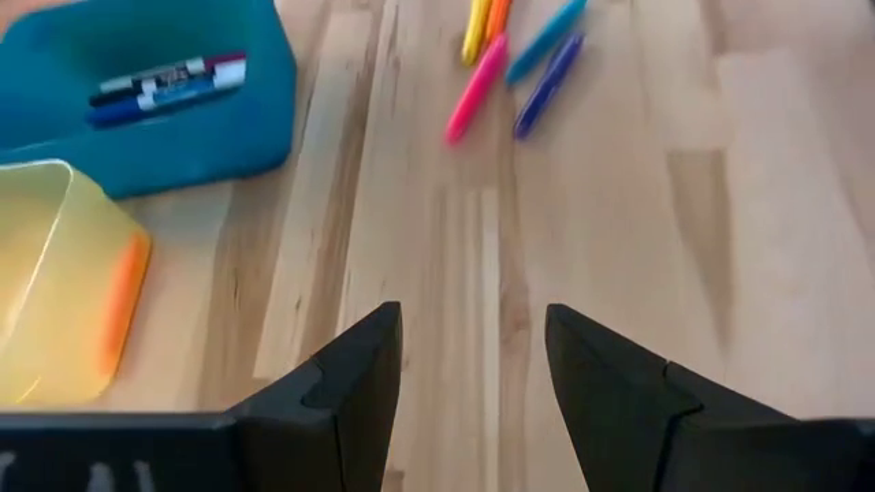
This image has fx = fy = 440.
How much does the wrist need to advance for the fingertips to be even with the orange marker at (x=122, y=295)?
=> The orange marker at (x=122, y=295): 13.8cm.
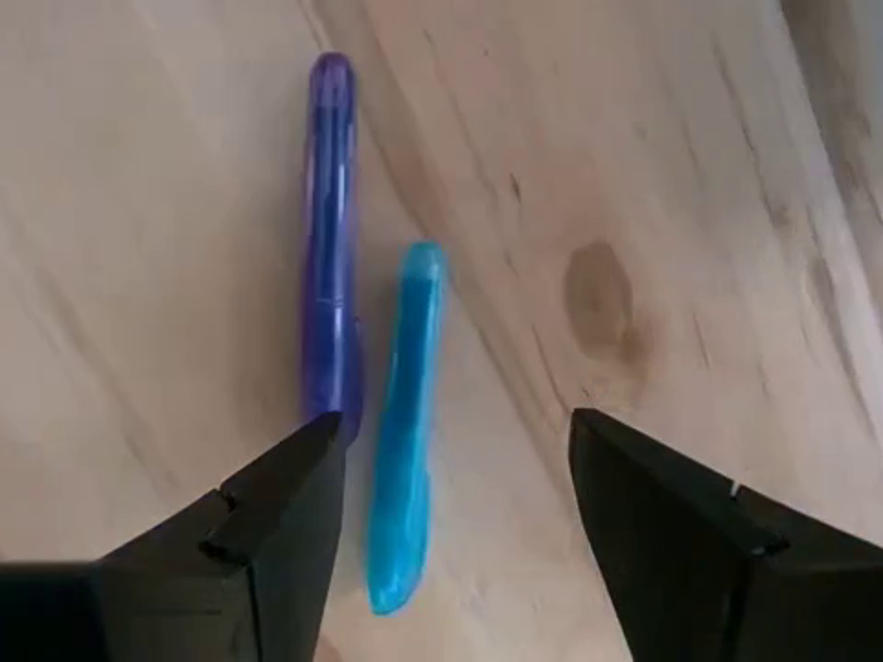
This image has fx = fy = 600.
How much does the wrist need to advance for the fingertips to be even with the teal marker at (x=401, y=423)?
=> The teal marker at (x=401, y=423): 2.6cm.
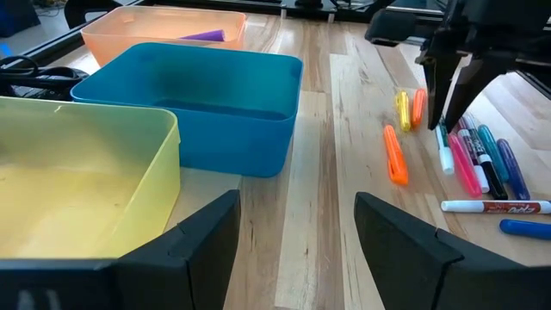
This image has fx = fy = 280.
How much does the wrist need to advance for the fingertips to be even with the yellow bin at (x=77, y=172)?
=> The yellow bin at (x=77, y=172): 13.5cm.
